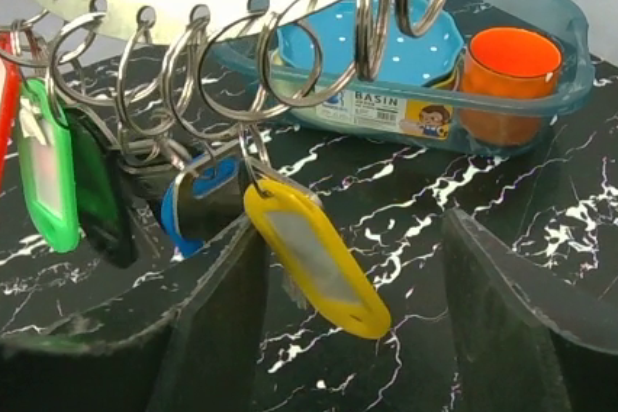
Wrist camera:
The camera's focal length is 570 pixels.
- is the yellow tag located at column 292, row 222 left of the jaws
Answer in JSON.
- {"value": true}
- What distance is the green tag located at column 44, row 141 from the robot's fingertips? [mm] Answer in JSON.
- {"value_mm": 77}
